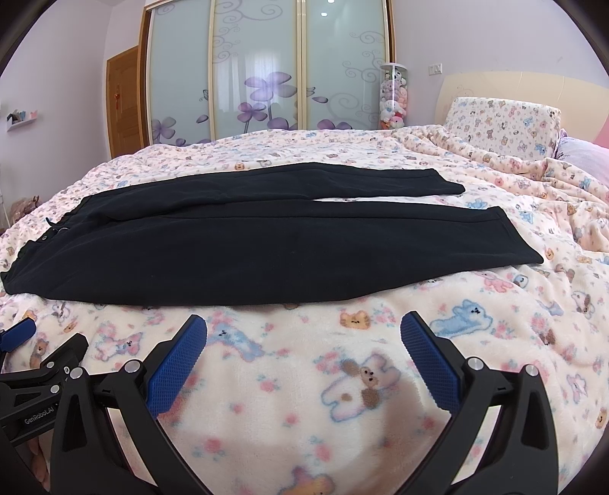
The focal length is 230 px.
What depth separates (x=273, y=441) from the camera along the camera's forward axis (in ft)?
0.24

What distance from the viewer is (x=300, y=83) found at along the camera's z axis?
1.80 m

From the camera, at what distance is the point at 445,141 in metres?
0.82

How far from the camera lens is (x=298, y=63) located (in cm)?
168.6

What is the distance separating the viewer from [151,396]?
0.05m

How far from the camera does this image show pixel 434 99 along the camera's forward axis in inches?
51.25

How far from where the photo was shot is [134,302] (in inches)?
6.32

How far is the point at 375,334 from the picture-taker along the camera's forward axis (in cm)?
14.3

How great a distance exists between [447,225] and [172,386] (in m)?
0.33

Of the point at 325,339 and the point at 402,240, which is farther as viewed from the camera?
the point at 402,240

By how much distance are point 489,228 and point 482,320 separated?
0.21 meters

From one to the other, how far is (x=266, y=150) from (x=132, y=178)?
19.78 inches

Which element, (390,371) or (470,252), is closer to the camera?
(390,371)

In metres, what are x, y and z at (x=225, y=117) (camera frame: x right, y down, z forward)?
(-0.759, -1.239, 1.909)

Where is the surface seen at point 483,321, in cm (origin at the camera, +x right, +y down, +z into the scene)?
(13.0, 5.4, 12.9)

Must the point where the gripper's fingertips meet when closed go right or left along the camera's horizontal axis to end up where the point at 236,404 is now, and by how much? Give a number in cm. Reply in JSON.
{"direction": "left", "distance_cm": 3.4}

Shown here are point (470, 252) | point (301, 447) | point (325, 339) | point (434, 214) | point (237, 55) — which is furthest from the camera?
point (237, 55)

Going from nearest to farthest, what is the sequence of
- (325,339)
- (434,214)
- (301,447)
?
(301,447) < (325,339) < (434,214)

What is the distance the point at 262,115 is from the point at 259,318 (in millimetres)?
2231

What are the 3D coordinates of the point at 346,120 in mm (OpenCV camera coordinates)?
(401, -1227, 2019)

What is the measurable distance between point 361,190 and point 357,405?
1.102 ft

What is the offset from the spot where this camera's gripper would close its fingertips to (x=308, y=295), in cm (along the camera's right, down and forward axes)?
(0.2, 0.0, 5.1)

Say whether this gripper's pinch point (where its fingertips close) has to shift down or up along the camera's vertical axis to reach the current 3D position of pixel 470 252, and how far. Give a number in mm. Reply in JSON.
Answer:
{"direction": "up", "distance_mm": 31}

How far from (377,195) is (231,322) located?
309mm

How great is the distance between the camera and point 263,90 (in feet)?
5.94

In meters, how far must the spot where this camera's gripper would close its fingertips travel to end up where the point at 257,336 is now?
0.04
